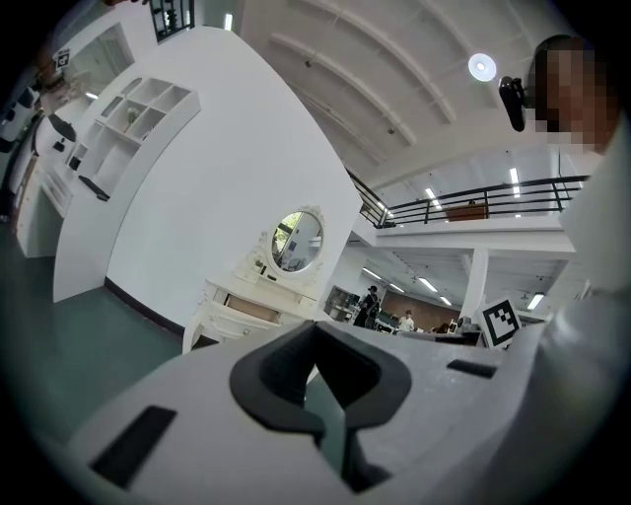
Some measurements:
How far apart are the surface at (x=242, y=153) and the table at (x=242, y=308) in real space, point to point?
1.26 meters
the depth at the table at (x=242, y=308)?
0.83 meters
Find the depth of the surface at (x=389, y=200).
6.09 meters
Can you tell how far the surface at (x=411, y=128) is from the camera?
3.60 meters
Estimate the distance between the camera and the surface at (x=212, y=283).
0.70 meters
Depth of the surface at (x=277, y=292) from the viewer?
1.20 meters
